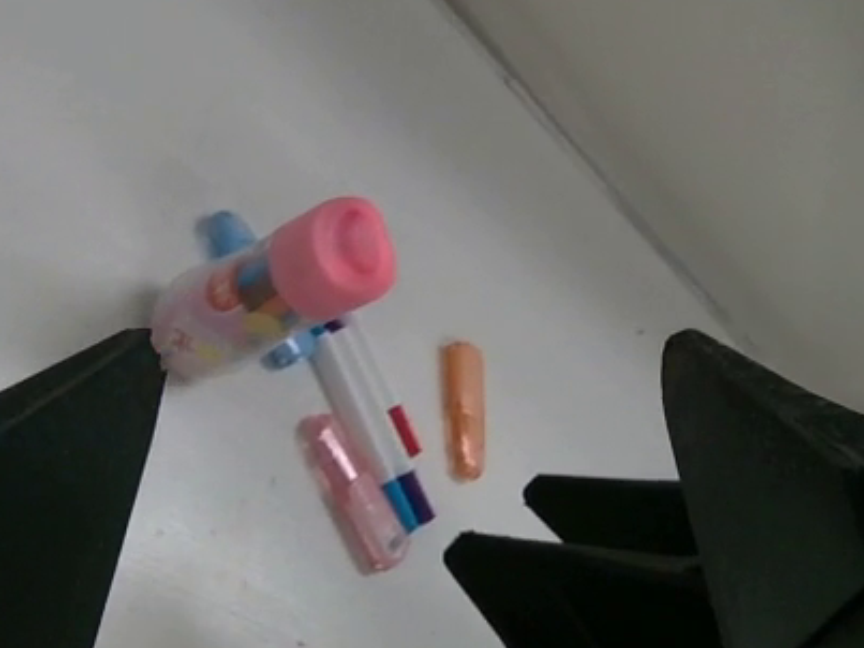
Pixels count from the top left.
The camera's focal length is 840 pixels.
**Which direction and how far sideways to align the fingertips with the orange eraser?**
0.019 m right.

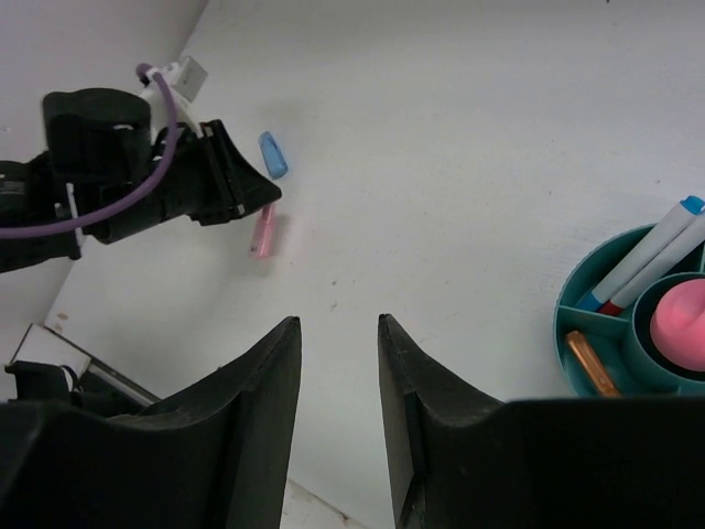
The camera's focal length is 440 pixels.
**Which direction and how far sideways to align the fingertips with the pink eraser at (679, 316)?**
0.165 m right.

